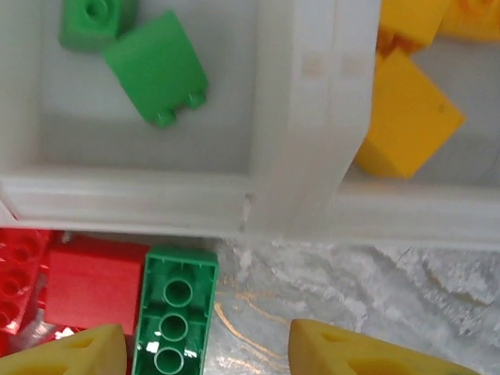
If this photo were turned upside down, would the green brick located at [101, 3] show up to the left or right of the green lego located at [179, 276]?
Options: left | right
right
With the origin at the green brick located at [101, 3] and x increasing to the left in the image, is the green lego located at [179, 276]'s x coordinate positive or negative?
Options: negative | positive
negative
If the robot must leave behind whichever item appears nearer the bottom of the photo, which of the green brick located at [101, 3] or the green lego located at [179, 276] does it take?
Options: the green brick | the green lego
the green brick
